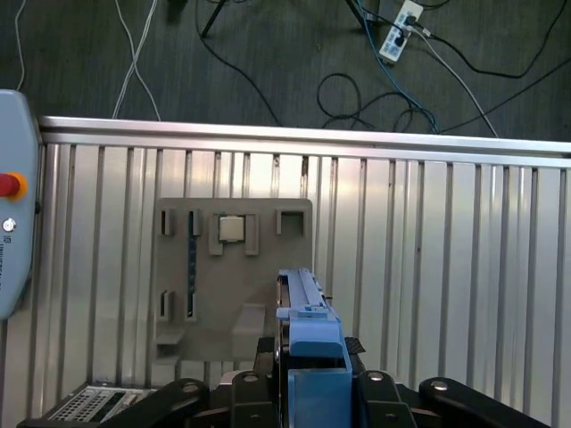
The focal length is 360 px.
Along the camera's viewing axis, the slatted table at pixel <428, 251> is 0.49m out.
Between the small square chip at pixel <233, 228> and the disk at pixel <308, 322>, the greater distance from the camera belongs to the small square chip.
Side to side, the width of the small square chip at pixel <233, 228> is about 0.03m.
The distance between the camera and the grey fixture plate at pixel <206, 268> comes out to 0.47m.
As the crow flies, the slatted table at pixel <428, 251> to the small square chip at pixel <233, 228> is 0.27m.
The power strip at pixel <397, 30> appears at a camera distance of 1.31m.
